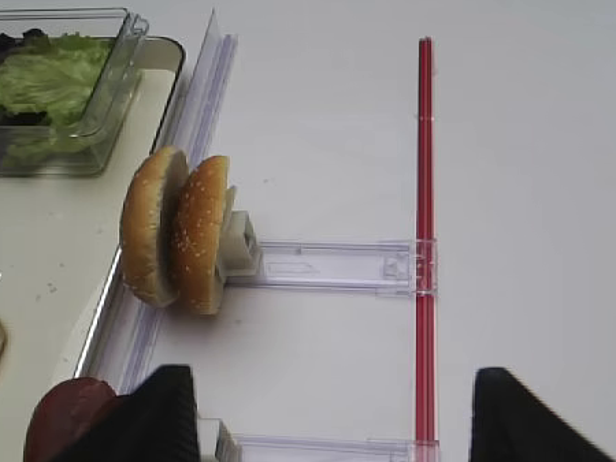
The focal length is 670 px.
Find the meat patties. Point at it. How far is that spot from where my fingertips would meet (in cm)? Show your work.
Where the fingertips would meet: pixel (332, 370), depth ≈ 12.2 cm
Meat patties: pixel (65, 423), depth ≈ 30.4 cm
Ahead = object depth - fingertip depth = 30.4 - 12.2 = 18.2 cm
Right of the fingertips ≈ -12.2 cm
Down from the fingertips ≈ 6.1 cm
Total distance = √(ahead² + right² + down²) = √(18.2² + (-12.2)² + 6.1²) = 22.7 cm
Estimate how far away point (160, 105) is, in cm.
51.8
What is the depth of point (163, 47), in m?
0.533
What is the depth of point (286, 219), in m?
0.441
